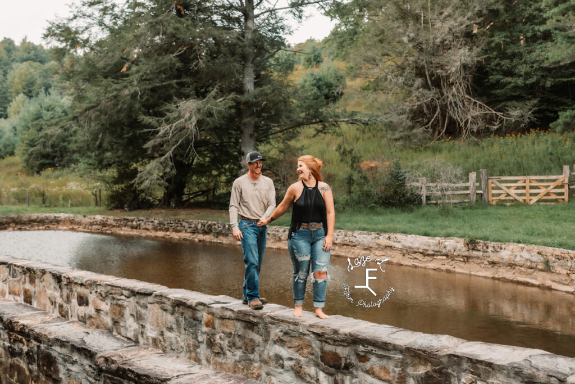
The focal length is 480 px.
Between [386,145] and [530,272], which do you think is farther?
[386,145]

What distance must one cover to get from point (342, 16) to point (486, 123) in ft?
42.7

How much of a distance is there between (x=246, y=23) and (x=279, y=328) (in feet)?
58.6

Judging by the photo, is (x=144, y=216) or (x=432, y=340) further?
(x=144, y=216)

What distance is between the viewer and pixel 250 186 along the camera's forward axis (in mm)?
5508

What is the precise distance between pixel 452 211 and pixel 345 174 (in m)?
5.60

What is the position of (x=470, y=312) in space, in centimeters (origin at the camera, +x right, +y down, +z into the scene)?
(331, 219, 870)

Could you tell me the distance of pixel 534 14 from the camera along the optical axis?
29047 mm

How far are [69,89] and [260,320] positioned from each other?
27.5m

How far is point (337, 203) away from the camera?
20.2 m

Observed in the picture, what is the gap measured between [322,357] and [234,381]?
1547 mm

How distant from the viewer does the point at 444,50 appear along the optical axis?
29.2 m

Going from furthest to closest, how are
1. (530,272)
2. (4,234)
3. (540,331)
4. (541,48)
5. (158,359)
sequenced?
1. (541,48)
2. (4,234)
3. (530,272)
4. (540,331)
5. (158,359)

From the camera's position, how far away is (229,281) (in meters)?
11.1

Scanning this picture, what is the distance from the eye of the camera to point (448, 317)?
27.4 ft

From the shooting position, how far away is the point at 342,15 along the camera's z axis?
19891 mm

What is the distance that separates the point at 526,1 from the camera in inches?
1155

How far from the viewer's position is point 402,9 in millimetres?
30172

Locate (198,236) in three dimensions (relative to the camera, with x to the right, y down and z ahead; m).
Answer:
(-3.52, 1.75, 18.98)

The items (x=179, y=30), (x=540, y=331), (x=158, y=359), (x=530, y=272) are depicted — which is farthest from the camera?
(x=179, y=30)

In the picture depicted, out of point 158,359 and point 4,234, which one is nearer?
point 158,359

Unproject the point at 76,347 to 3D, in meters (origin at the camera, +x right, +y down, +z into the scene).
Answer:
(-1.66, 1.21, 3.77)

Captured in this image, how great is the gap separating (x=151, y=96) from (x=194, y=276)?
11361mm
